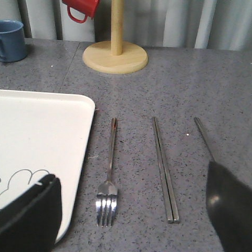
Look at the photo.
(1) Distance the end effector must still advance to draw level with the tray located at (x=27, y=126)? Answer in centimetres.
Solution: 27 centimeters
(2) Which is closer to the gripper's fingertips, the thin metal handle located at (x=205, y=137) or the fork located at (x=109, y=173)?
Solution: The fork
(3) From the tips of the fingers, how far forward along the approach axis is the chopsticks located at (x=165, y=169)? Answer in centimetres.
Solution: 21 centimeters
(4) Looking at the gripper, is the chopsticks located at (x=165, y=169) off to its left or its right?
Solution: Right
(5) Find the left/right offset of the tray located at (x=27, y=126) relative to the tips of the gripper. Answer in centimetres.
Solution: 16 centimeters left
